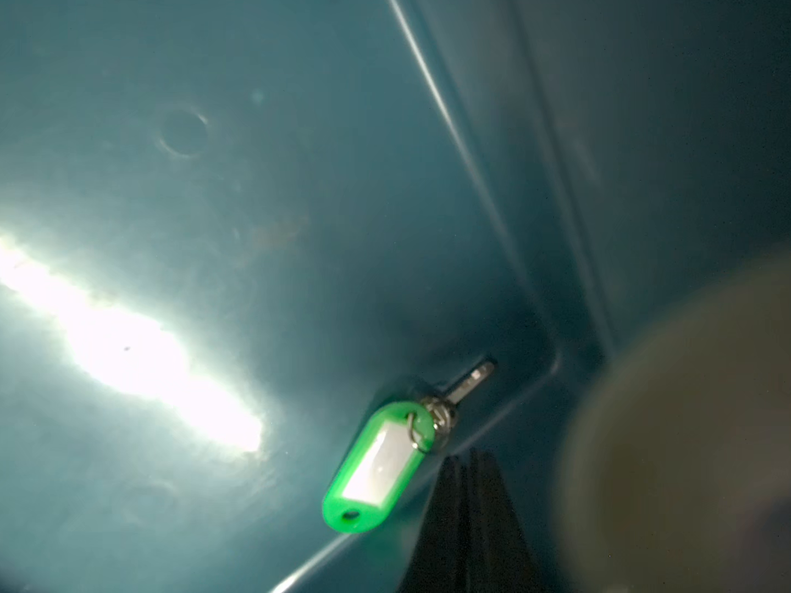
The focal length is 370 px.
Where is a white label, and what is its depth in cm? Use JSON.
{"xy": [387, 456], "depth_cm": 11.4}
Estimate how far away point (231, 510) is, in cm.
11.6
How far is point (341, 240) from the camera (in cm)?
10.6
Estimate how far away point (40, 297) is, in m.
0.09
